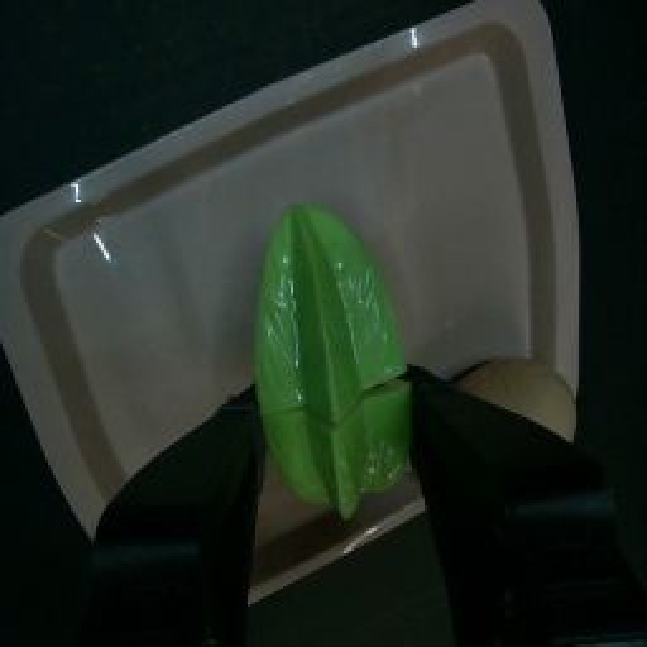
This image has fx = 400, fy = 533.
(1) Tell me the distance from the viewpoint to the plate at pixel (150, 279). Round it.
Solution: 17 centimetres
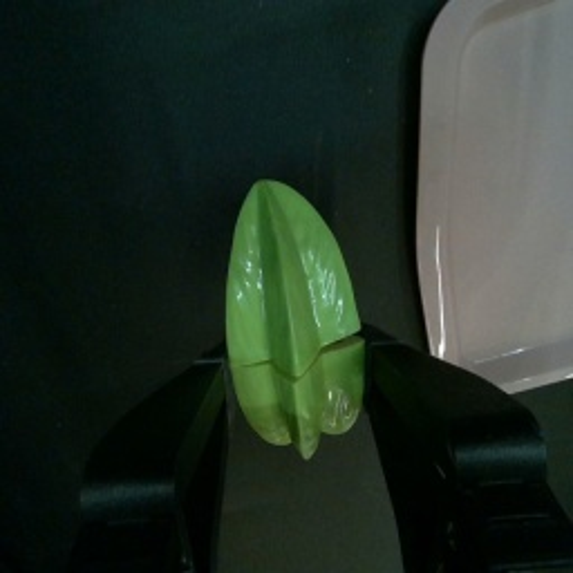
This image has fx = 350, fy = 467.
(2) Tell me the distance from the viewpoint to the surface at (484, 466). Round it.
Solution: 7 centimetres
